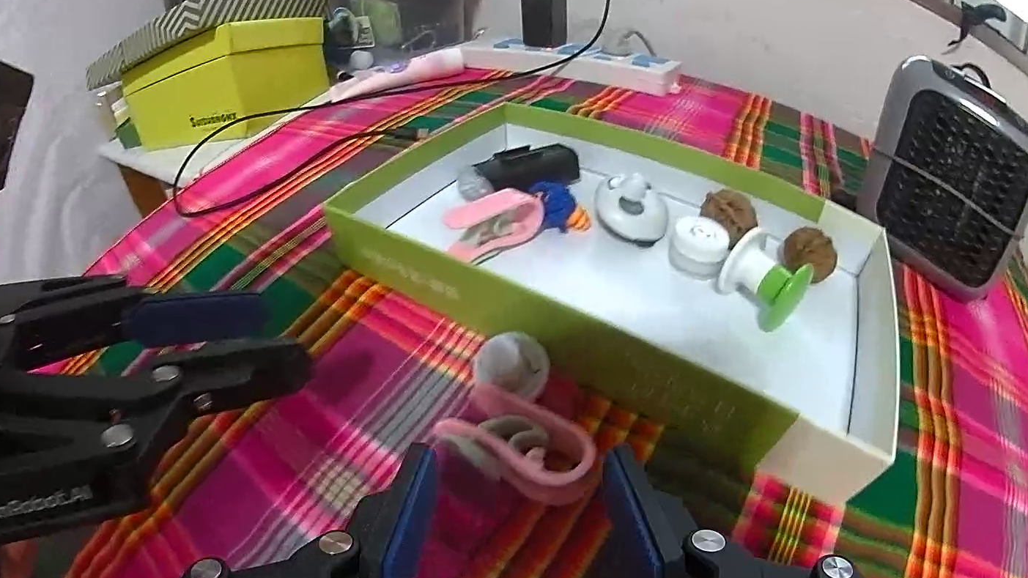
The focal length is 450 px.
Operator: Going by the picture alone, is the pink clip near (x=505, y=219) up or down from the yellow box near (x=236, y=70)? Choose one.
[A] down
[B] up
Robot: [A]
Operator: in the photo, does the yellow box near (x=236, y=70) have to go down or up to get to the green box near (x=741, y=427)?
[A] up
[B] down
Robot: [B]
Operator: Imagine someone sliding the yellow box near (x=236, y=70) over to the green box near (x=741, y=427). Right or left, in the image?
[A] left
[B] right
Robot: [B]
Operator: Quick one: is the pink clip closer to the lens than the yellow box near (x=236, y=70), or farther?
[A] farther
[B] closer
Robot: [B]
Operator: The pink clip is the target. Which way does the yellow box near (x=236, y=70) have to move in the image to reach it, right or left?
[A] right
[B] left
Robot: [A]
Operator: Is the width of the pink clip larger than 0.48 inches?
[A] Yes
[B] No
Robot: [A]
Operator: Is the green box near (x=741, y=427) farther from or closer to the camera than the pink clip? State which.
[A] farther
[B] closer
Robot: [B]
